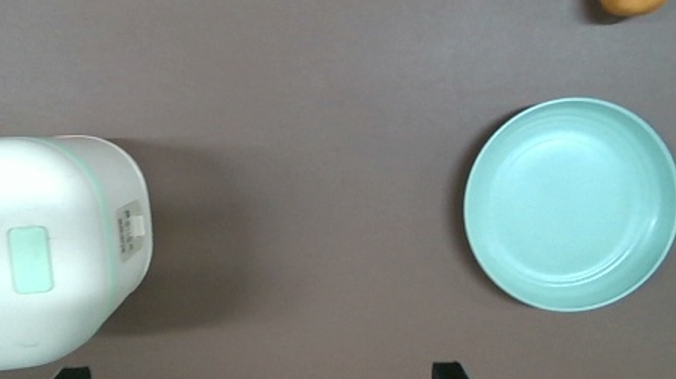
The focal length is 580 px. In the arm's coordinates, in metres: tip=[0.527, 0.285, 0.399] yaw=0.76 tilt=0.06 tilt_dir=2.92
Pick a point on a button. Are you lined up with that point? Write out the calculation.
Button: pixel (32, 265)
Going straight down, the gripper lands at: (311, 184)
Error right in the image: about -0.180 m
Error up in the image: about -0.028 m
Image right, in the arm's axes = (cos(yaw), sin(yaw)) = (cos(0.76), sin(0.76)) = (0.725, 0.689)
Image up, in the arm's axes = (-sin(yaw), cos(yaw)) = (-0.689, 0.725)
Move = error right * image right + error up * image up = -0.180 * (0.725, 0.689) + (-0.028) * (-0.689, 0.725) = (-0.111, -0.144) m
Target = tip + move = (0.527, 0.285) + (-0.111, -0.144) = (0.416, 0.141) m
Distance to move = sqrt((-0.111)^2 + (-0.144)^2) = 0.182 m
Lined up (within 0.02 m)? 0.182 >= 0.02, so no
